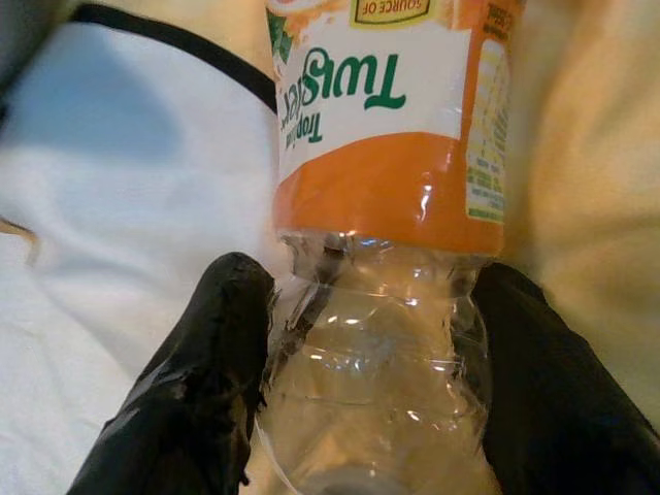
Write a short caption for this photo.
A black two-fingered gripper is positioned around a clear, upside-down Tropicana Twister bottle.
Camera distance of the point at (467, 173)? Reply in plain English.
The z-distance from the camera to the point at (467, 173) is 7.0 cm.
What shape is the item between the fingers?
Roughly cylindrical, with ridges
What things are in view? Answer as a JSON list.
["plastic bottle with a label", "two black gripper fingers", "white and yellow fabric-like surface with a black stripe"]
